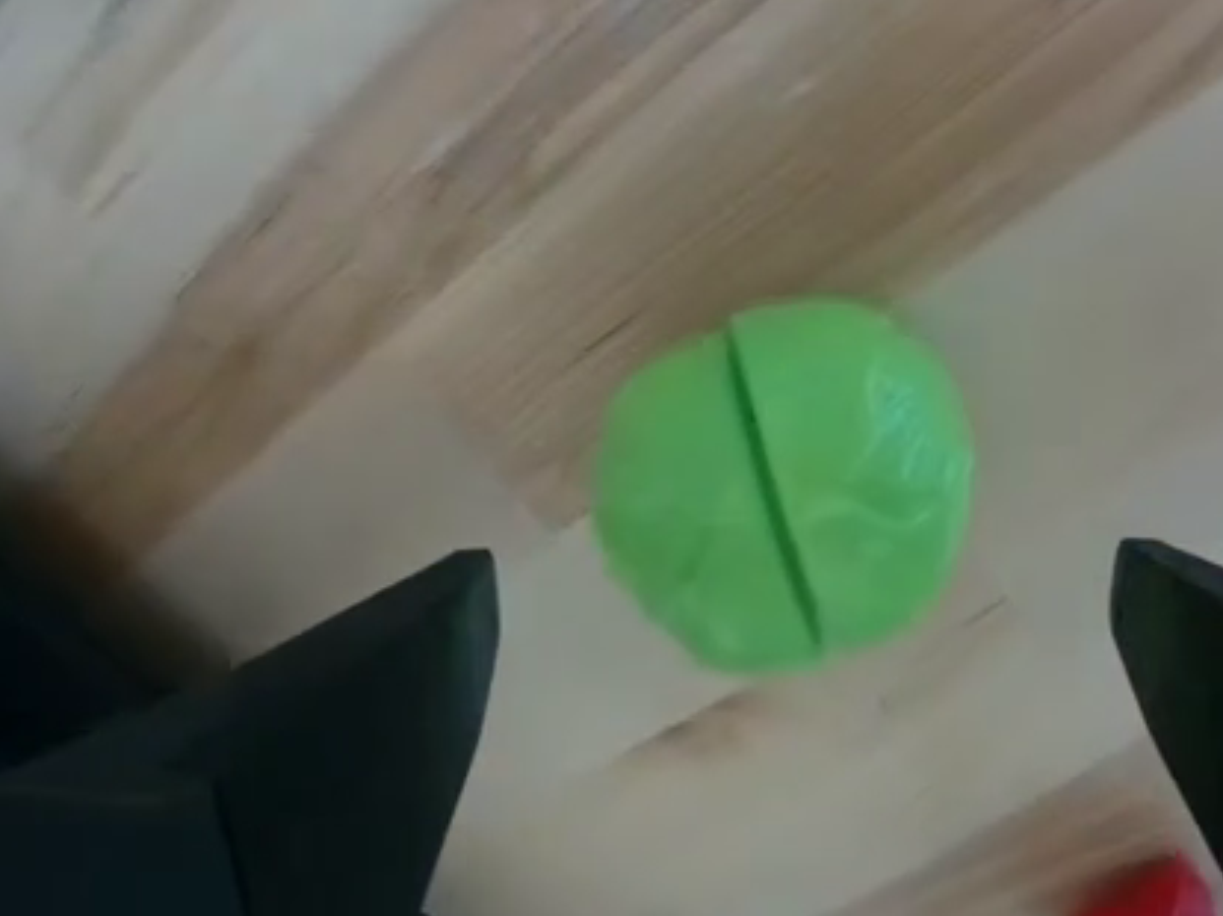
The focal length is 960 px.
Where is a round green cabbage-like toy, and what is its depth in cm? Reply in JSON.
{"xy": [784, 450], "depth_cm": 11.5}
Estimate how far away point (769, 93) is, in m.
0.131
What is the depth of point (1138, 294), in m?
0.135
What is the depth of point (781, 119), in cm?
13.2
